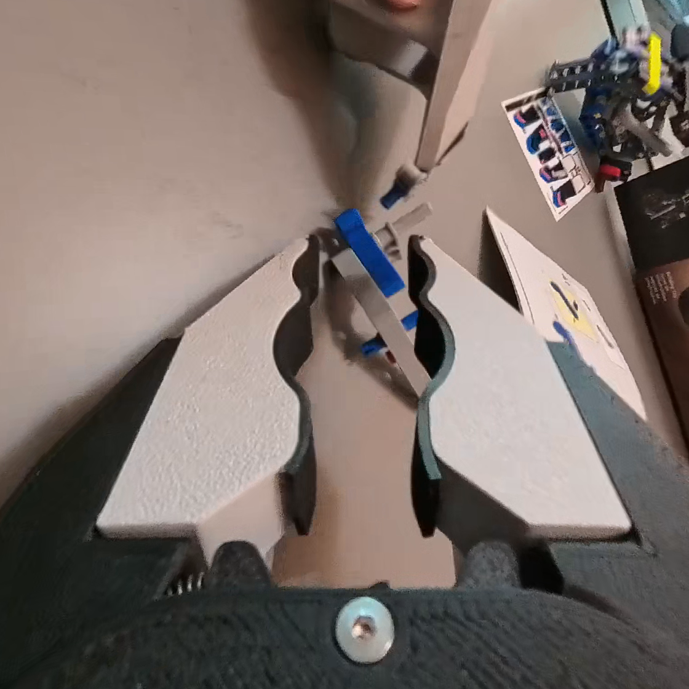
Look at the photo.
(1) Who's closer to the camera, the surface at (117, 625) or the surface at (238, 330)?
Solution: It's the surface at (117, 625).
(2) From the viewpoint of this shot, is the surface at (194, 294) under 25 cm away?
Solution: yes
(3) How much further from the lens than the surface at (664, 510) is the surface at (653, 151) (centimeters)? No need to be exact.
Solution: Looks like 27 cm.
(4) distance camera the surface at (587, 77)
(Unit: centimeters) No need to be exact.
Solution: Approximately 31 cm.
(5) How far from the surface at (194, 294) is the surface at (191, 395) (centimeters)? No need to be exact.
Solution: Roughly 6 cm.
